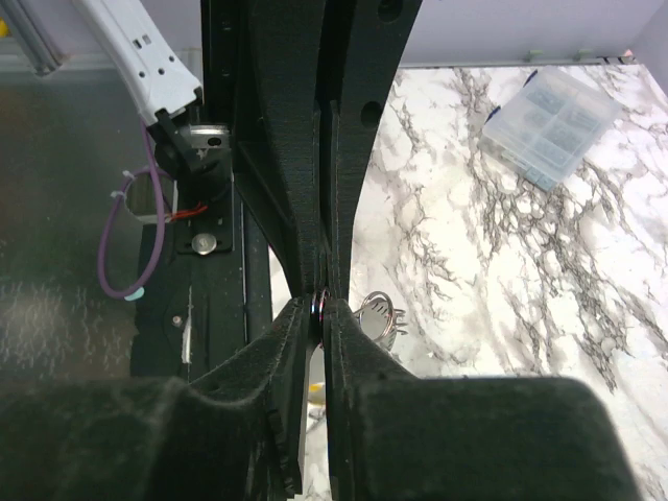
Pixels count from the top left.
[request] Checking: how far is the surface at 207,336 from my camera right now? (Unit: cm) Number only.
[reply] 46.0
[request] Is distance camera to the surface at 311,215 smaller than 30 centimeters? Yes or no?
[reply] yes
[request] Could you estimate how far the surface at 305,218 is from the camera? (Unit: cm) Number only.
[reply] 14.5
